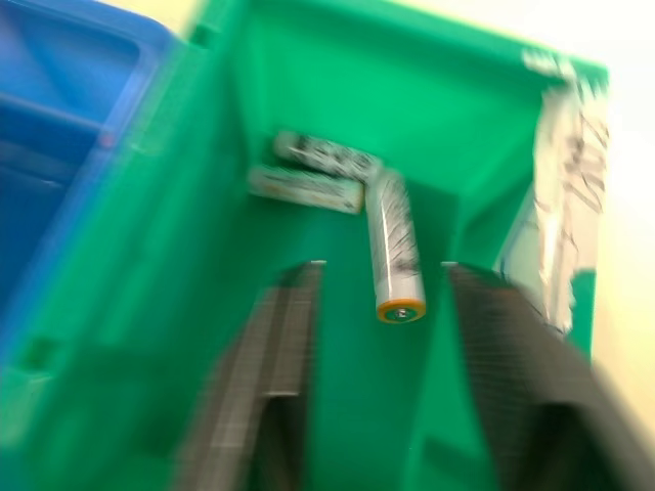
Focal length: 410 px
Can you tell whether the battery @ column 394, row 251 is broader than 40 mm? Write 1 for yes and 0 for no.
0
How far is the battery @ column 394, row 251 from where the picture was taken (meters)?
Its depth is about 0.166 m.
